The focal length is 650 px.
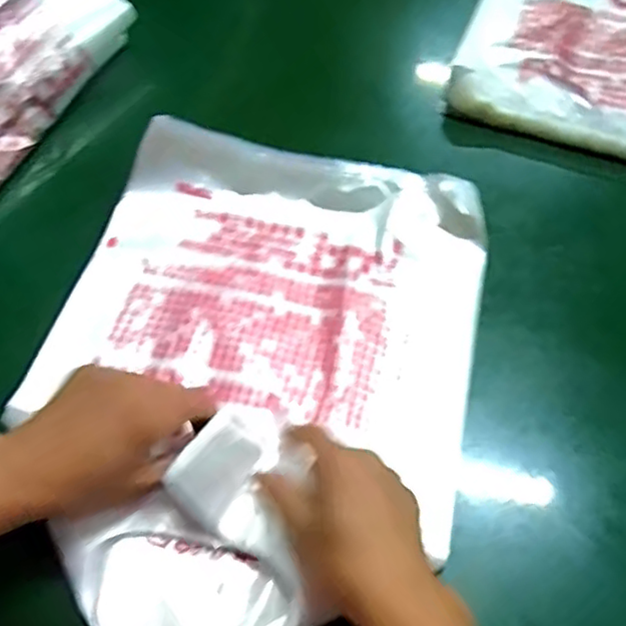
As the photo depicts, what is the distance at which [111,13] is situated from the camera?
624 mm

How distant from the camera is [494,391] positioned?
0.448 m

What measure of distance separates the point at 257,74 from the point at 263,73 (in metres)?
0.010

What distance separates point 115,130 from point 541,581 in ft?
1.877

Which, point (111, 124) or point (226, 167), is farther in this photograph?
point (111, 124)

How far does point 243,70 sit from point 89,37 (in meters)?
0.501

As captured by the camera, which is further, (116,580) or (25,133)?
(25,133)

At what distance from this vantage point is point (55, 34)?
59.0cm

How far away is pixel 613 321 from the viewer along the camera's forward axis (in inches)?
18.97

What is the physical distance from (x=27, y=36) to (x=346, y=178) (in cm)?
30.7

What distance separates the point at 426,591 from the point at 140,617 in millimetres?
166

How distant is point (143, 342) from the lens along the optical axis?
480 millimetres

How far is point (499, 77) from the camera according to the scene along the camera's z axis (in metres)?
0.595

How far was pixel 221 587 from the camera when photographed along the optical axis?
0.390m

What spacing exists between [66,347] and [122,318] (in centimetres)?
4.1

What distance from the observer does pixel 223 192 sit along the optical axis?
0.538 meters

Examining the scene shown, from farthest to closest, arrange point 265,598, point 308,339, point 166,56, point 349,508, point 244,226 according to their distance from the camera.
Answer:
1. point 166,56
2. point 244,226
3. point 308,339
4. point 265,598
5. point 349,508

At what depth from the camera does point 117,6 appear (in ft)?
2.058

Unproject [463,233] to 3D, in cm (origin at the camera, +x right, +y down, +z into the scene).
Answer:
(12.0, -6.3, 50.2)

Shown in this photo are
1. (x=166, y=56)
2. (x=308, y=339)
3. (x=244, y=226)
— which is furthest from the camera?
(x=166, y=56)

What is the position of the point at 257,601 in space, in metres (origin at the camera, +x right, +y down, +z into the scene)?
(-0.029, 0.162, 0.384)

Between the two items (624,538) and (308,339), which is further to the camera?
(308,339)

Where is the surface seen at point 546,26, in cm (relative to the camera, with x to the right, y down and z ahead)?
(25.0, -30.7, 65.0)
